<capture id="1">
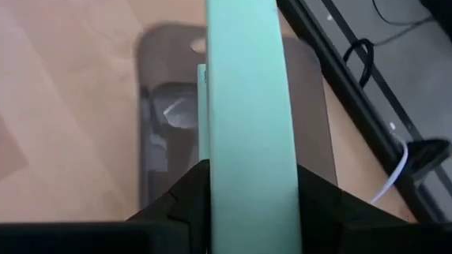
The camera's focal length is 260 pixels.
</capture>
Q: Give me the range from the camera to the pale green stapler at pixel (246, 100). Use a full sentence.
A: The distance from the camera to the pale green stapler at pixel (246, 100) is 85 mm.
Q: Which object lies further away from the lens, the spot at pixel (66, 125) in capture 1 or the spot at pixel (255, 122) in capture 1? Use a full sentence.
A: Checking the spot at pixel (66, 125) in capture 1 against the spot at pixel (255, 122) in capture 1, the farther from the camera turns out to be the spot at pixel (66, 125) in capture 1.
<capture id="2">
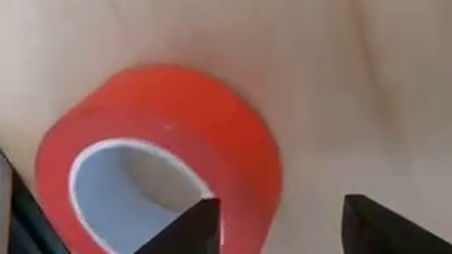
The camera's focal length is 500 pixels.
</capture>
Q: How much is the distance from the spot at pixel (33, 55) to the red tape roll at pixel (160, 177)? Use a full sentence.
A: The spot at pixel (33, 55) and the red tape roll at pixel (160, 177) are 50 mm apart.
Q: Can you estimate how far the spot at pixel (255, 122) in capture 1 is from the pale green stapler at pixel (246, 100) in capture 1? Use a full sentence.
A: A string stretched from the pale green stapler at pixel (246, 100) in capture 1 to the spot at pixel (255, 122) in capture 1 would measure 8 mm.
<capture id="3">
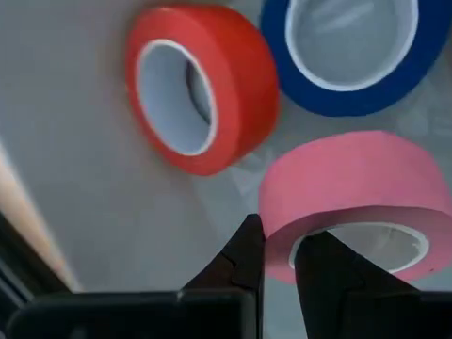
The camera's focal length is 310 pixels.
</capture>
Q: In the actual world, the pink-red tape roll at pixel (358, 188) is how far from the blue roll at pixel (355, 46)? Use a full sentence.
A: The straight-line distance between the pink-red tape roll at pixel (358, 188) and the blue roll at pixel (355, 46) is 62 mm.
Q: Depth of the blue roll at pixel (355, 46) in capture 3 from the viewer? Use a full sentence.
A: The depth of the blue roll at pixel (355, 46) in capture 3 is 108 mm.
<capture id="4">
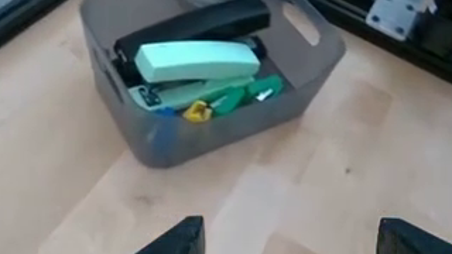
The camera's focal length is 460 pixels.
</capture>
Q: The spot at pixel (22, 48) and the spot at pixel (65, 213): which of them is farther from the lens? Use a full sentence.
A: Of the pair the spot at pixel (22, 48) and the spot at pixel (65, 213), the one farther out is the spot at pixel (22, 48).
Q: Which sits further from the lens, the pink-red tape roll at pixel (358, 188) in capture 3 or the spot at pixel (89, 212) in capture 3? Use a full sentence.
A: Depth comparison of the spot at pixel (89, 212) in capture 3 and the pink-red tape roll at pixel (358, 188) in capture 3: the farther is the spot at pixel (89, 212) in capture 3.
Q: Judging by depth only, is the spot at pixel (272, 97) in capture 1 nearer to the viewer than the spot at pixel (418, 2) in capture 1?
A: Yes.
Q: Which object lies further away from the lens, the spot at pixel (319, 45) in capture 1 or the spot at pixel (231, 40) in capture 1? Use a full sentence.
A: Of the spot at pixel (319, 45) in capture 1 and the spot at pixel (231, 40) in capture 1, the more remote from the camera is the spot at pixel (319, 45) in capture 1.
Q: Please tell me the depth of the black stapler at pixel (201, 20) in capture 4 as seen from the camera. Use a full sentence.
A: Seen from the camera, the black stapler at pixel (201, 20) in capture 4 lies at a depth of 416 mm.
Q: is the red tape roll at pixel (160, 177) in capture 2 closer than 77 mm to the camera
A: No.
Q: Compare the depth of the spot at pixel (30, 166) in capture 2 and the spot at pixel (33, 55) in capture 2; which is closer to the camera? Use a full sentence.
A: Between the spot at pixel (30, 166) in capture 2 and the spot at pixel (33, 55) in capture 2, the one that comes first in depth is the spot at pixel (33, 55) in capture 2.
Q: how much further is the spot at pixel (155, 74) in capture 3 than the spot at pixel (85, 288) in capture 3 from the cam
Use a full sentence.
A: Relative to the camera, the spot at pixel (155, 74) in capture 3 is deeper than the spot at pixel (85, 288) in capture 3 by 34 mm.
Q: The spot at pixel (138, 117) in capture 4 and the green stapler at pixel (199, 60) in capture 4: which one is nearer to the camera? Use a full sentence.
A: The spot at pixel (138, 117) in capture 4 and the green stapler at pixel (199, 60) in capture 4 differ in depth, and the closer of them is the spot at pixel (138, 117) in capture 4.
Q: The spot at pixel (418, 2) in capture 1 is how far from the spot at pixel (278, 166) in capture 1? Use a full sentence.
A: The vector from the spot at pixel (278, 166) in capture 1 to the spot at pixel (418, 2) in capture 1 has a length of 2240 mm.
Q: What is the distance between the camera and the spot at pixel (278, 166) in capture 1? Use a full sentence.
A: The camera sees the spot at pixel (278, 166) in capture 1 at a depth of 80 mm.
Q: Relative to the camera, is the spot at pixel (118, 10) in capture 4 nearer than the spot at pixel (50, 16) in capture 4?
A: Yes.
